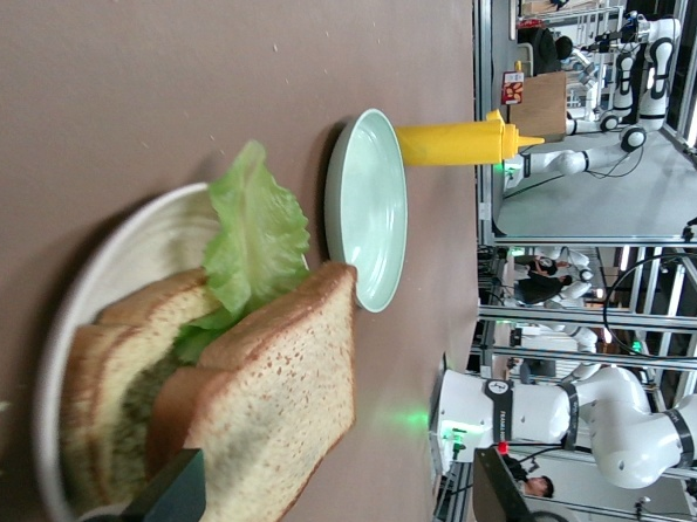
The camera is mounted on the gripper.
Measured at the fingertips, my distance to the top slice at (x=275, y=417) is 2.1in.
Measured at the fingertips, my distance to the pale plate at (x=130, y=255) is 5.0in.
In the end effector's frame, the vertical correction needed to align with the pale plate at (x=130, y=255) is 2.8in up.
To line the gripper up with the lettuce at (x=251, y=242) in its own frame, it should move 2.0in left and 3.1in up.
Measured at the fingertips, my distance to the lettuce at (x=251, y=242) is 4.8in.
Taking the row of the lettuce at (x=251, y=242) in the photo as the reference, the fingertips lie below it.
